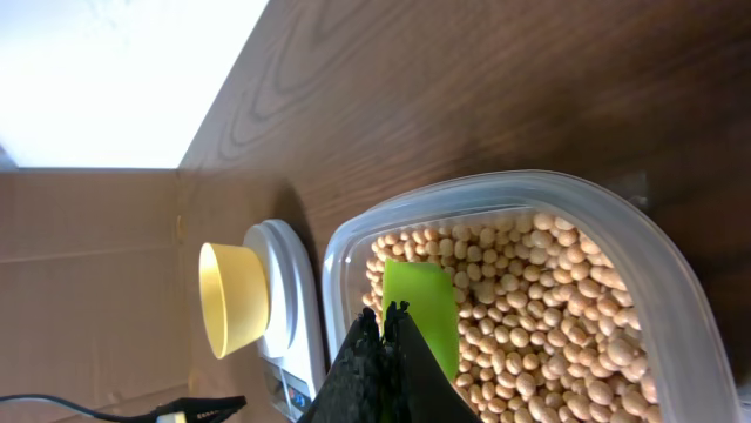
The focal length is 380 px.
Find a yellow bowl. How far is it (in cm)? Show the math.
Position in the image: (232, 276)
Opposite edges: (229, 245), (241, 347)
Apparent size = √((241 - 229)² + (347 - 245)²) = 103 px
Real size ≈ 10.0 cm
Depth = focal length × real size / apparent size = 380 × 10.0 / 103 = 36.9 cm
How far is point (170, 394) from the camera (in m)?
1.010
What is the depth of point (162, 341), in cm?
101.8
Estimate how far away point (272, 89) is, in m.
0.450
